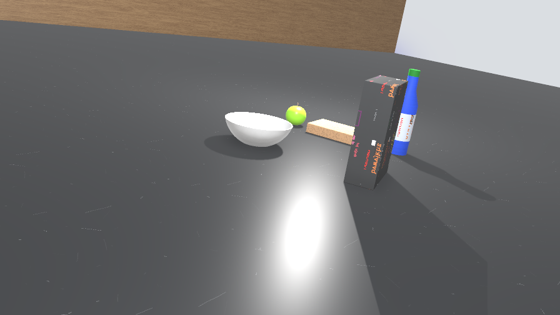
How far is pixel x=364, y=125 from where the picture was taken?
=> 40.0 inches
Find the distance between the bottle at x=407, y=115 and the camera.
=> 52.0 inches
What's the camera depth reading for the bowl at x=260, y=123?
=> 51.6 inches
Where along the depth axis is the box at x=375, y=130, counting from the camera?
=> 39.8 inches
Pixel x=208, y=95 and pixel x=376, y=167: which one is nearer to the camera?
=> pixel x=376, y=167
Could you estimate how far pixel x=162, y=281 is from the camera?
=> 23.5 inches
